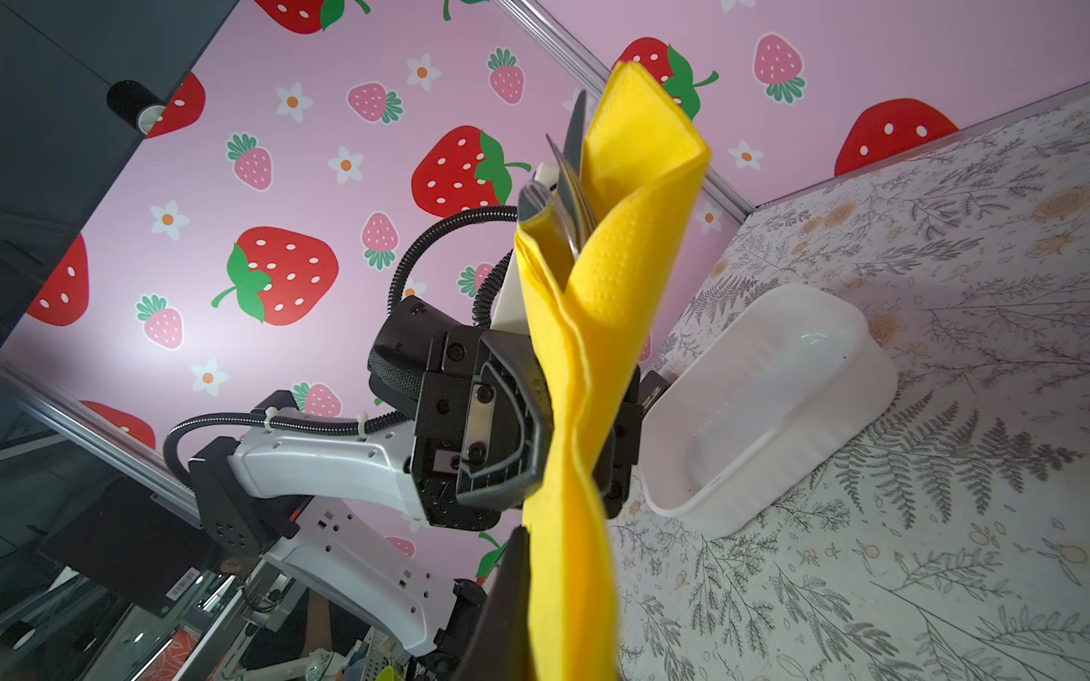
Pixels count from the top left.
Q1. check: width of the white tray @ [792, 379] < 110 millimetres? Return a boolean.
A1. False

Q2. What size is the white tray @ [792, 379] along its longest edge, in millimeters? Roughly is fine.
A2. 240

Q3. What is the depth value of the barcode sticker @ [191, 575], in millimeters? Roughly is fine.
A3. 746

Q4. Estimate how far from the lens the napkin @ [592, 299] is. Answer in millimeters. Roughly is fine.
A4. 83

